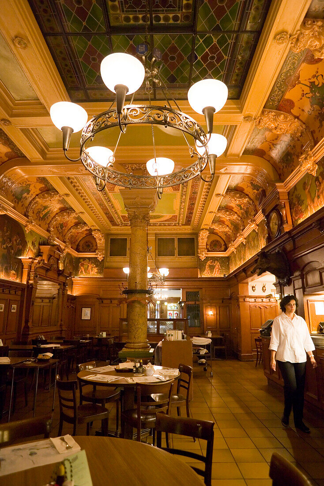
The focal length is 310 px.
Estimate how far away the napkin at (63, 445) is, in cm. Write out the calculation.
Endpoints: (49, 439), (80, 449)
Physical span ≈ 18.1 cm
Span in the image = sqrt((80 - 49)^2 + (449 - 439)^2) = 33 px
Depth = focal length * physical span / span in the image = 310 * 18.1 / 33 = 170.0 cm
